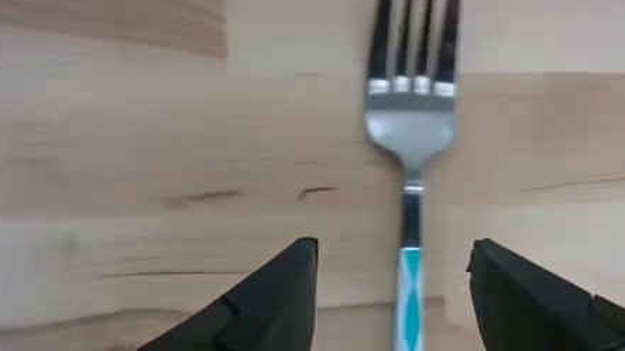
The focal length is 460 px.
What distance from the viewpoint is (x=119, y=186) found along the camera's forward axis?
15.3 cm

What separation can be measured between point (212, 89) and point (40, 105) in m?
0.05

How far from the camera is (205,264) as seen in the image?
0.506 ft

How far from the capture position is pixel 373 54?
0.15 meters

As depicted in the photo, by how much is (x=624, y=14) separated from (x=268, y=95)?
0.400 feet

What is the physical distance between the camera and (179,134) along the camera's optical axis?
151mm

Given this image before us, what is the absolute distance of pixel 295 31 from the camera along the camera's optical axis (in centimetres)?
14.8

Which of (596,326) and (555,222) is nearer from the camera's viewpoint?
(596,326)

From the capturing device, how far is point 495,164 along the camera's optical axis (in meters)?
0.15

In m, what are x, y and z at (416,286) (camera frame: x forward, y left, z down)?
(0.148, -0.034, 0.037)

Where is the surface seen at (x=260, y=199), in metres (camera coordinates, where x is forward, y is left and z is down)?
(0.152, 0.017, 0.008)

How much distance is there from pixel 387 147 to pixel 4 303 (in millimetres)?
133

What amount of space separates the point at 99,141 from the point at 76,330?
0.205 ft

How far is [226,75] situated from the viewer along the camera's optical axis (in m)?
0.15

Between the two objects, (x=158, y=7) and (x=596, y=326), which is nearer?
(x=596, y=326)

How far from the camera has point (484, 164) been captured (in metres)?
0.15

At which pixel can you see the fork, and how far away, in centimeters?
(408, 145), 14.7 centimeters
